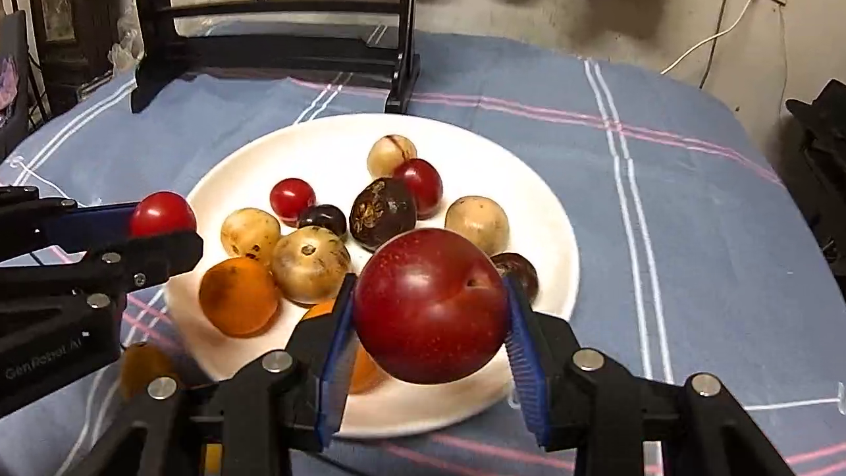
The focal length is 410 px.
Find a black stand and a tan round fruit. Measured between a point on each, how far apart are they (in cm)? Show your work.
Black stand: pixel (170, 56), depth ≈ 44.0 cm
Tan round fruit: pixel (474, 216), depth ≈ 24.9 cm
Gap in the image plane ≈ 42.3 cm
Depth gap = 44.0 - 24.9 = 19.1 cm
Straight-line distance = √(gap in the image plane² + depth gap²) = √(42.3² + 19.1²) = 46.4 cm
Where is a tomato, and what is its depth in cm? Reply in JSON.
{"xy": [163, 211], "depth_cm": 13.8}
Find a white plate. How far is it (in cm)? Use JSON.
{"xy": [324, 151], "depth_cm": 31.9}
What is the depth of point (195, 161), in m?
0.32
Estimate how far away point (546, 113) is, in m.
0.40
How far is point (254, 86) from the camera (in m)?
0.44
